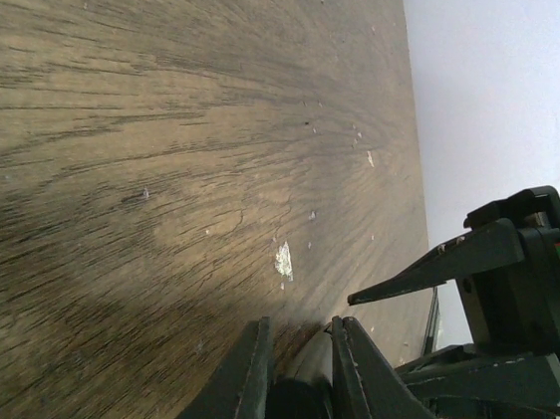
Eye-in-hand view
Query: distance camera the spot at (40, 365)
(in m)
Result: Roughly 0.080 metres from the viewpoint.
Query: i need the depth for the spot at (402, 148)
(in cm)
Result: 53.1 centimetres from the camera.
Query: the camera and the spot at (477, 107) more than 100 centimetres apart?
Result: No
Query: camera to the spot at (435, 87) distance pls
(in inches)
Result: Around 28.6 inches.
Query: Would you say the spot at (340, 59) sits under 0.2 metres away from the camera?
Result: No
